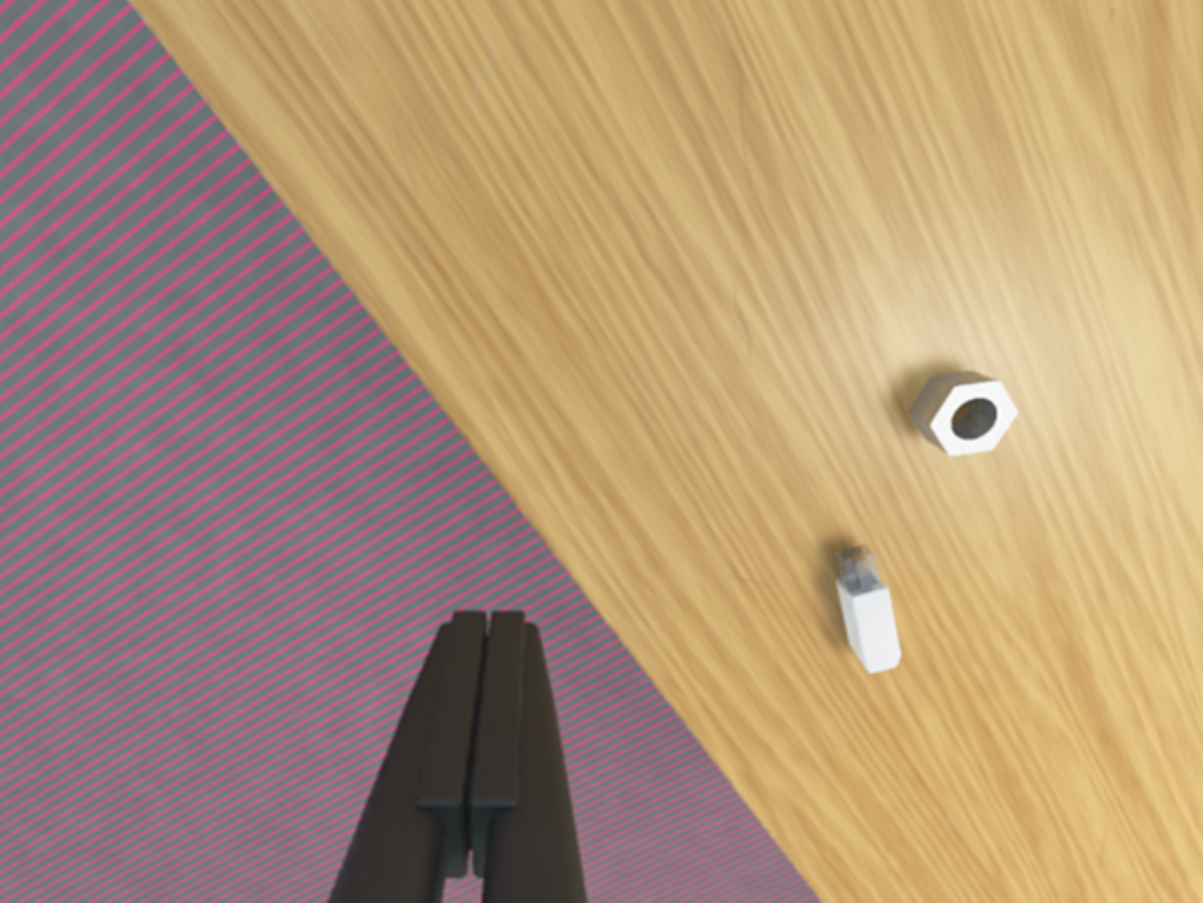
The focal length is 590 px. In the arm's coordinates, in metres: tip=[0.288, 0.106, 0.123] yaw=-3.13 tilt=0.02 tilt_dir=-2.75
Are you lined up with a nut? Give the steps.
Nut: at (976, 418)
Going straight down, the gripper lands at: (510, 416)
Gap right in the image: about 0.170 m
Gap up in the image: about -0.001 m
Image right, in the arm's axes = (cos(yaw), sin(yaw)) = (cos(-3.13), sin(-3.13)) = (-1.000, -0.012)
Image up, in the arm's axes = (-sin(yaw), cos(yaw)) = (0.012, -1.000)
Move = gap right * image right + gap up * image up = 0.170 * (-1.000, -0.012) + (-0.001) * (0.012, -1.000) = (-0.170, -0.001) m
Goal = tip + move = (0.288, 0.106) + (-0.170, -0.001) = (0.118, 0.105) m
Length of the move = sqrt((-0.170)^2 + (-0.001)^2) = 0.170 m
Lined up (within 0.02 m)? 0.170 >= 0.02, so no
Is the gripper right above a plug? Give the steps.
Plug: at (867, 610)
Going straight down, the gripper lands at: (510, 416)
Gap right in the image: about 0.139 m
Gap up in the image: about -0.078 m
Image right, in the arm's axes = (cos(yaw), sin(yaw)) = (cos(-3.13), sin(-3.13)) = (-1.000, -0.012)
Image up, in the arm's axes = (-sin(yaw), cos(yaw)) = (0.012, -1.000)
Move = gap right * image right + gap up * image up = 0.139 * (-1.000, -0.012) + (-0.078) * (0.012, -1.000) = (-0.140, 0.076) m
Goal = tip + move = (0.288, 0.106) + (-0.140, 0.076) = (0.148, 0.182) m
Length of the move = sqrt((-0.140)^2 + 0.076^2) = 0.159 m
Lined up (within 0.02 m)? 0.159 >= 0.02, so no
